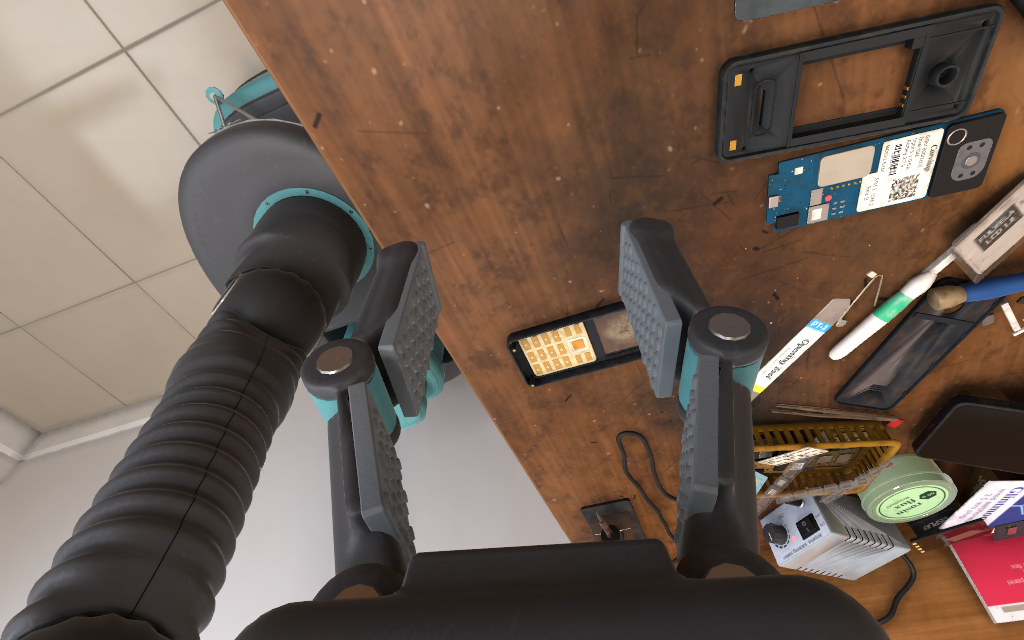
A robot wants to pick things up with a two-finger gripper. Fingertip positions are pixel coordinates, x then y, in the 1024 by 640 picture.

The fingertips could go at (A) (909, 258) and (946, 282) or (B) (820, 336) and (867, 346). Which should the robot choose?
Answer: B

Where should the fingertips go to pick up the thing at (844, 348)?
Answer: [[868, 297], [902, 313]]

